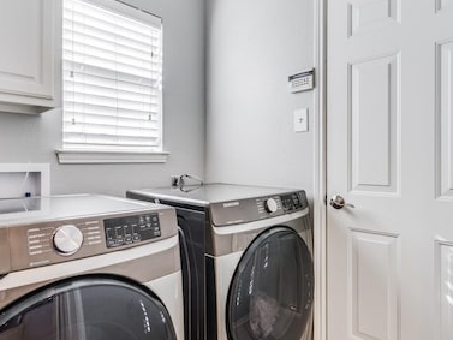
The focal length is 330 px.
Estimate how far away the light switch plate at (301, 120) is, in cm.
186.3
